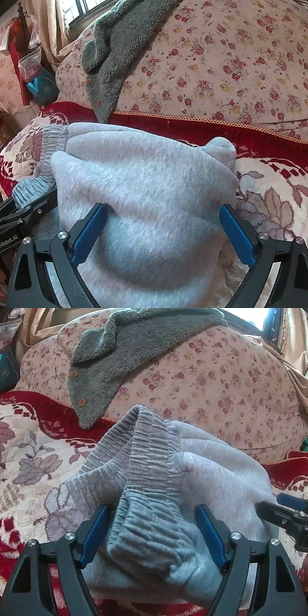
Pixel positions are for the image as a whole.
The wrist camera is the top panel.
* **3D distance between the folded bulk @ (140, 179) and the point at (222, 140):** 4.4 in
* **distance from camera to the folded bulk @ (140, 179):** 4.7 in
* **the point at (268, 201) / the point at (194, 43) distance:** 16.8 in
* **the point at (154, 176) z distance from camera:** 4.7 in
